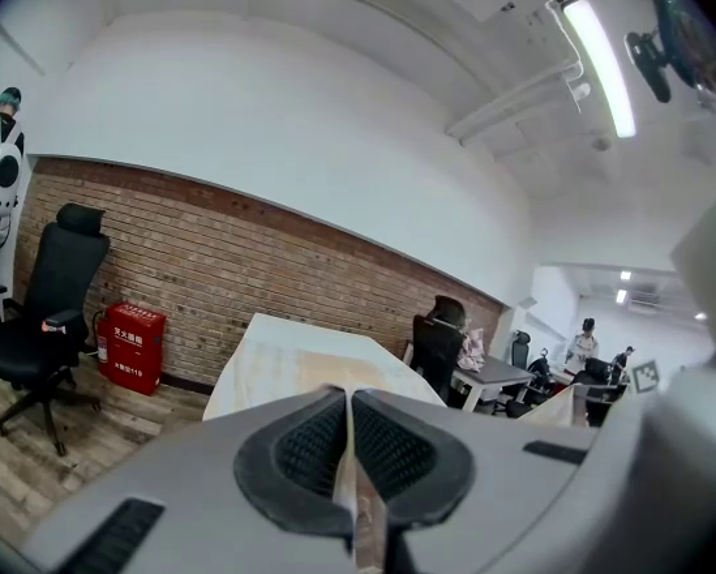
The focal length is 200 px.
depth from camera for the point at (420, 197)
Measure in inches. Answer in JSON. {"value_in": 60.3}
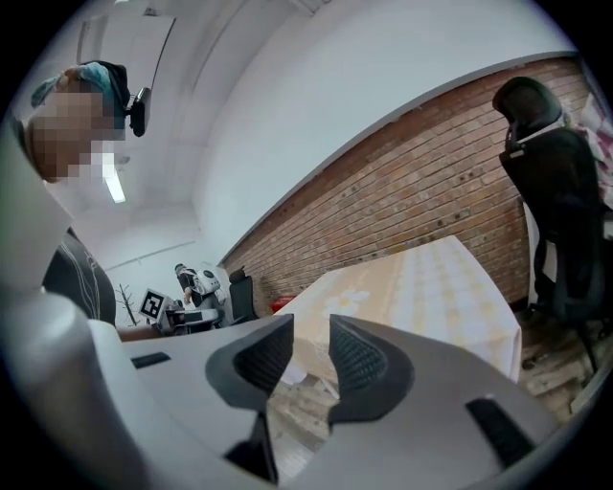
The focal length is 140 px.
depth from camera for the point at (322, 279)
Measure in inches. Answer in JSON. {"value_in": 36.0}
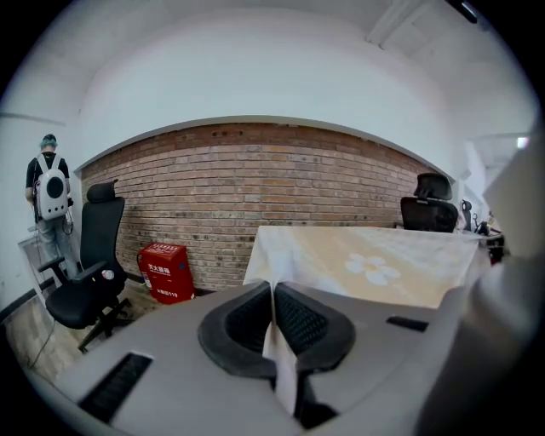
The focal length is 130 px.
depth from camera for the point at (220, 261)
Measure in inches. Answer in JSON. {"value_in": 39.3}
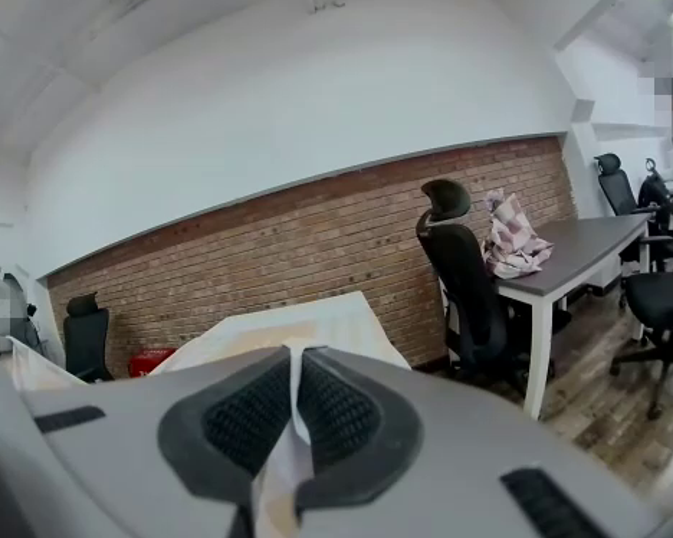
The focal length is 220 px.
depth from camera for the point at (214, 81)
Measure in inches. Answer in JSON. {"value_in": 40.1}
